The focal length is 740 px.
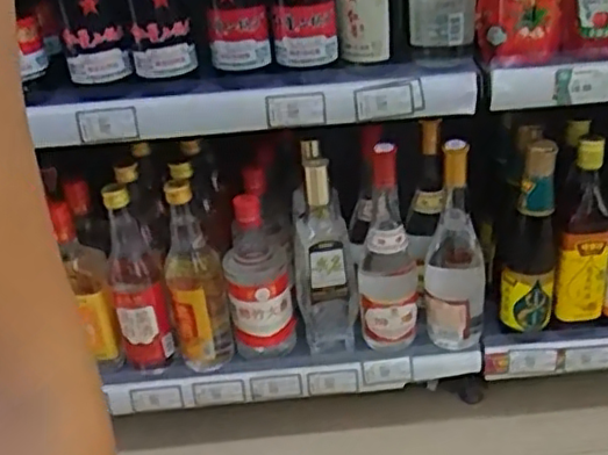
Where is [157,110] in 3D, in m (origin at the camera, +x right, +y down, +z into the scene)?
(-0.157, -0.125, 0.798)

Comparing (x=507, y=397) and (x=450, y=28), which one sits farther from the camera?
(x=507, y=397)

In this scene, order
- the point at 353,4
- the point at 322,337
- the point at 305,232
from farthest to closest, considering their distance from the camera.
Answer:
the point at 322,337
the point at 305,232
the point at 353,4

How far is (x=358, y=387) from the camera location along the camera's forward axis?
92.2 cm

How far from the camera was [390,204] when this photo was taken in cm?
87.2

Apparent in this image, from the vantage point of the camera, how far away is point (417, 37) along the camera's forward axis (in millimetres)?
808

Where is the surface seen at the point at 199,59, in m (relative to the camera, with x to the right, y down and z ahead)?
(-0.113, -0.182, 0.802)

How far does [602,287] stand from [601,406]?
0.636 feet

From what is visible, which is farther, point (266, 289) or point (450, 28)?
point (266, 289)

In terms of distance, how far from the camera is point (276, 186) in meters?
1.008

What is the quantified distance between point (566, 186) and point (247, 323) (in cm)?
42.3

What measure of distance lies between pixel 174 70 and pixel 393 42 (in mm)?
241

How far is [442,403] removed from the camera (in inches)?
39.88

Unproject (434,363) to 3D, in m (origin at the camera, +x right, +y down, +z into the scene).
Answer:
(0.165, 0.173, 0.929)

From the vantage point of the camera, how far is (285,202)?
101.1 centimetres

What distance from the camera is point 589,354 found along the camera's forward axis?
0.919 m

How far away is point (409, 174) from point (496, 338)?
0.238 meters

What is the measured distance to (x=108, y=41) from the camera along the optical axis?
0.783 m

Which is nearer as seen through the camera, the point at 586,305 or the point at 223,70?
the point at 223,70

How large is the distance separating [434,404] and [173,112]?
1.755 ft

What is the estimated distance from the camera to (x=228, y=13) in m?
0.766

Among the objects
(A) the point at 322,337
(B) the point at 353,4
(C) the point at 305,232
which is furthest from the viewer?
(A) the point at 322,337

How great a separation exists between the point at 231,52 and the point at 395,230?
0.274 m
